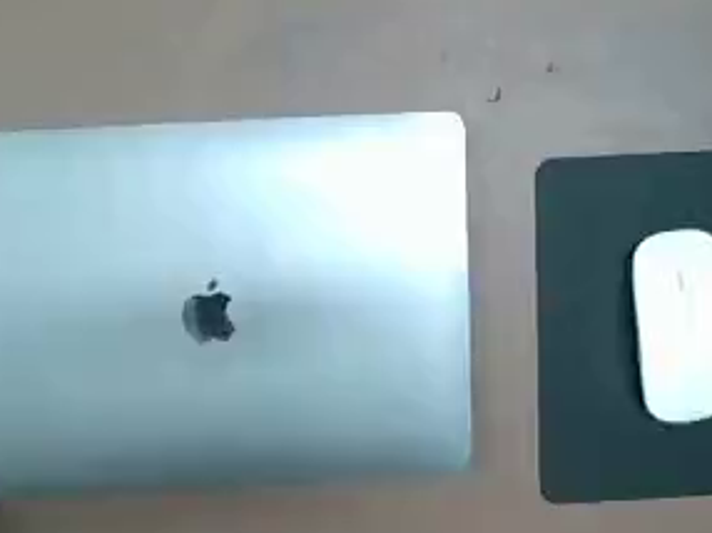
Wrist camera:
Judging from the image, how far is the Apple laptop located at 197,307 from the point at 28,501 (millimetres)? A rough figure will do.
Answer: Around 161 millimeters
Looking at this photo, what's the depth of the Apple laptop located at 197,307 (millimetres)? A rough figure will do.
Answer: Around 566 millimeters
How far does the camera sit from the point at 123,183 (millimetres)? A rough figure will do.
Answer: Around 561 millimeters
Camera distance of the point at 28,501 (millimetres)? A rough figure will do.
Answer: Around 576 millimeters
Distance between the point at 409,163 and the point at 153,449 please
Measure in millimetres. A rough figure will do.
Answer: Around 227 millimeters
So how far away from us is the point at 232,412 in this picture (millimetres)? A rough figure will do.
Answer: Around 570 millimeters
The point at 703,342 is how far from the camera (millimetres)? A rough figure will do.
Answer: Around 550 millimeters
